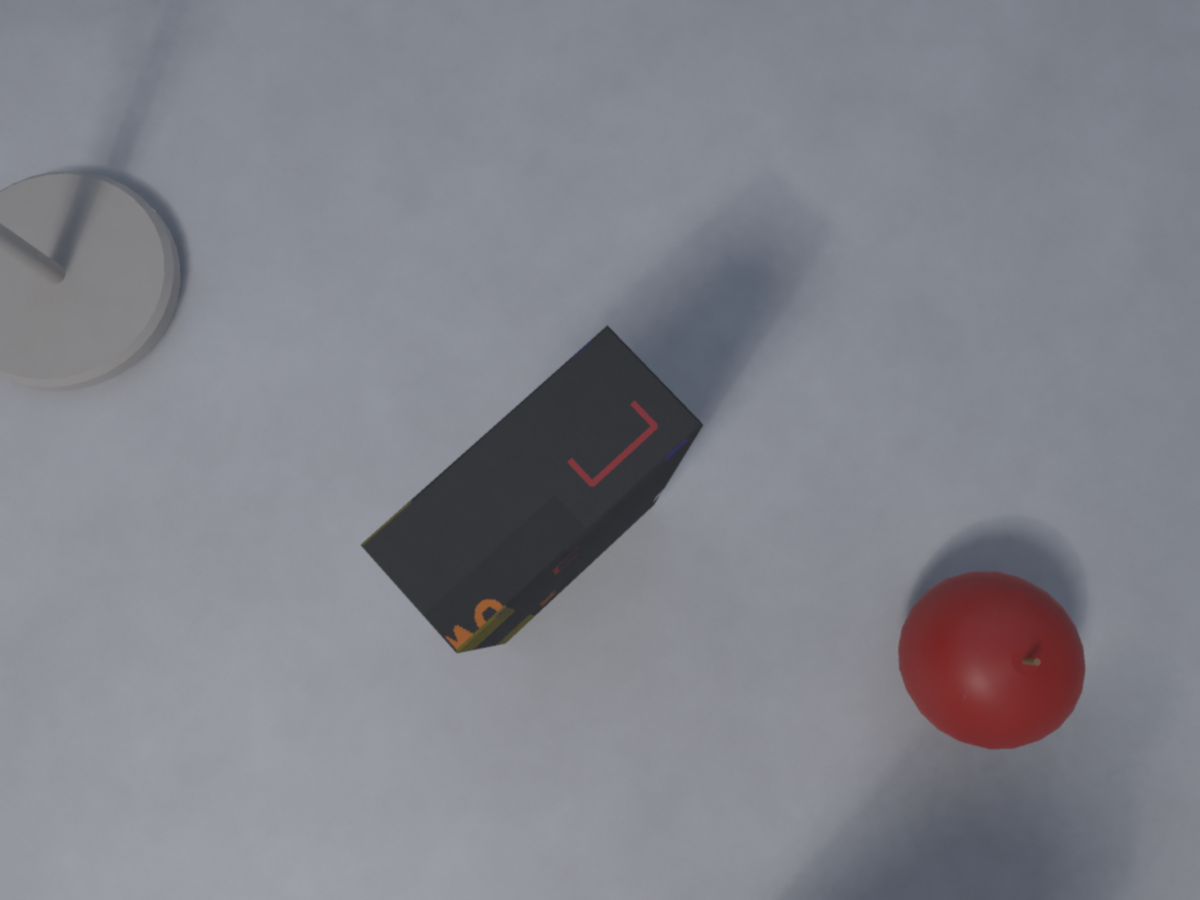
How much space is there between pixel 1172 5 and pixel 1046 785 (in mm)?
399

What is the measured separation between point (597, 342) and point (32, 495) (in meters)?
0.314

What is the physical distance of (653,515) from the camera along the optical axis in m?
0.450

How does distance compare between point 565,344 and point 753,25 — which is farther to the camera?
point 753,25

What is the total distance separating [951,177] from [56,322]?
433 mm

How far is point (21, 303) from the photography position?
0.448m

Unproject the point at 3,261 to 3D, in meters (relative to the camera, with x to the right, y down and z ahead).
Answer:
(-0.277, -0.087, 0.451)

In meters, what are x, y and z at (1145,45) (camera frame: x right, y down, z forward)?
(0.281, -0.208, 0.500)

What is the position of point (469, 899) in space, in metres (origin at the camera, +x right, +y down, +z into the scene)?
(-0.056, 0.193, 0.419)

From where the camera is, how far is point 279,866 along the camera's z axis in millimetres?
419

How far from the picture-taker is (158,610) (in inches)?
17.23

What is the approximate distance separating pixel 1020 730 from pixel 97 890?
0.389 m

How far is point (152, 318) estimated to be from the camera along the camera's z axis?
17.65 inches

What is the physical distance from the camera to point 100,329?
1.464ft

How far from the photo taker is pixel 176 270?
45.9 cm

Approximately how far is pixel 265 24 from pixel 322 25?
29mm

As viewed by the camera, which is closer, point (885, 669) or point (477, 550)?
point (477, 550)

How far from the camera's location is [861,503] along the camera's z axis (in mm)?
454

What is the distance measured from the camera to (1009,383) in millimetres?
466

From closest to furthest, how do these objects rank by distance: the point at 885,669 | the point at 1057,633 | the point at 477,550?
the point at 477,550
the point at 1057,633
the point at 885,669

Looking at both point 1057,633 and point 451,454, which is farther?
point 451,454

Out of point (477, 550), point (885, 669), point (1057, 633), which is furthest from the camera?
point (885, 669)

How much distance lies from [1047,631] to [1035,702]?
0.028 metres
